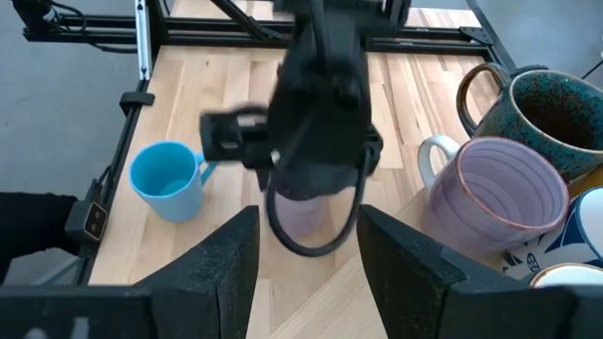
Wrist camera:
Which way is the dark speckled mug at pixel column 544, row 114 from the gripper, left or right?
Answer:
right
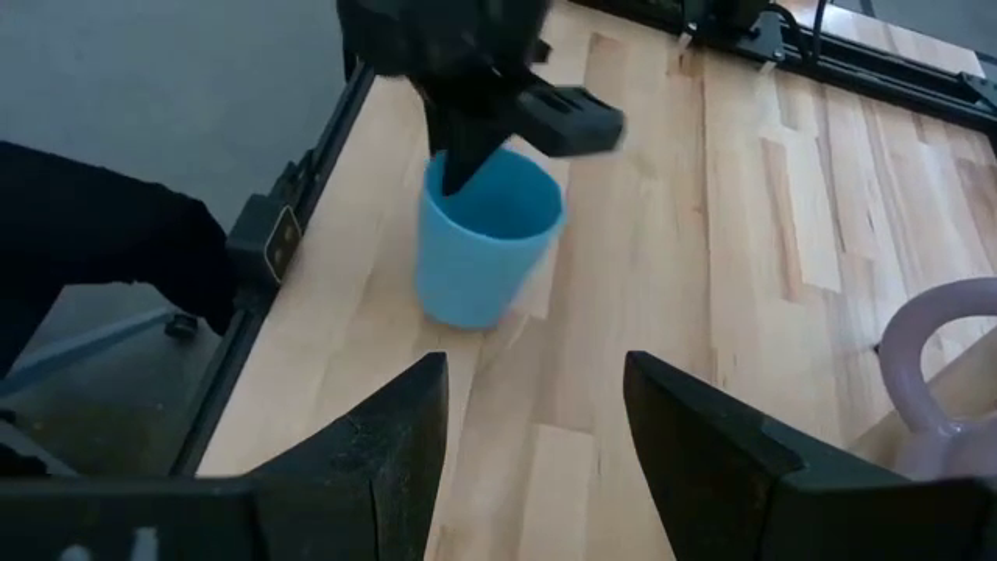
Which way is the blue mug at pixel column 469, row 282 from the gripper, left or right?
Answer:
left
